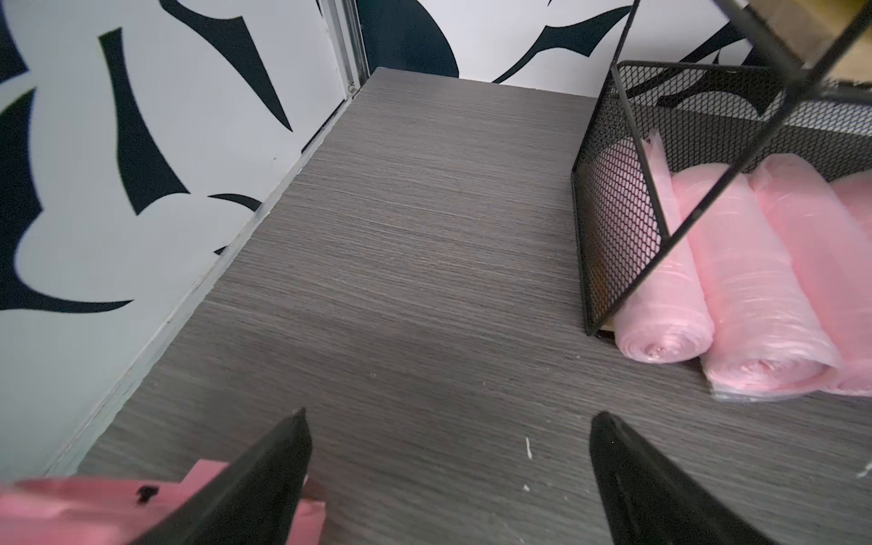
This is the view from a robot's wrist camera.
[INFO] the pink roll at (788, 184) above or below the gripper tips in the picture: above
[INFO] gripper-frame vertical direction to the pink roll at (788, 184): up
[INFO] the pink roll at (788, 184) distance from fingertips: 26.5 cm
